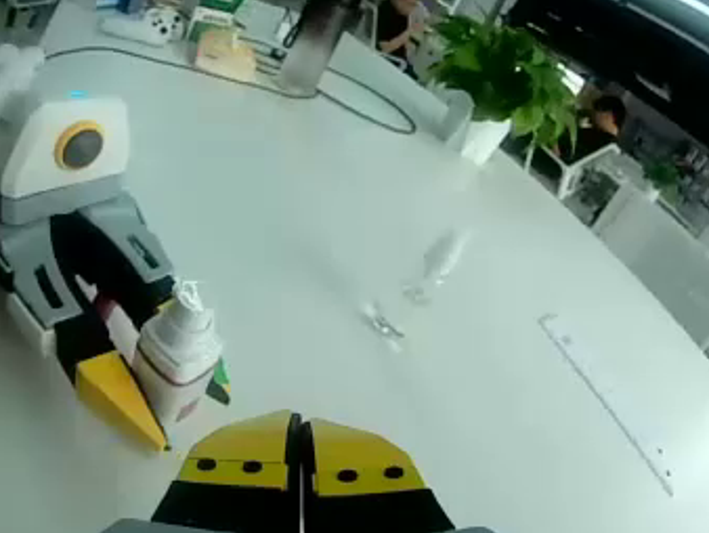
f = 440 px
<question>Give me the range from the camera to the point at (611,129).
1) 33.8cm 2) 123.5cm 3) 236.1cm 4) 64.6cm</question>
<answer>3</answer>
<question>Is the point at (248,24) farther from the camera than the point at (112,76), or is it the other way around?
1) the point at (112,76) 2) the point at (248,24)</question>
<answer>2</answer>
<question>Say the depth of the point at (191,315).
1) 5.6cm 2) 15.0cm 3) 9.2cm 4) 24.6cm</question>
<answer>2</answer>
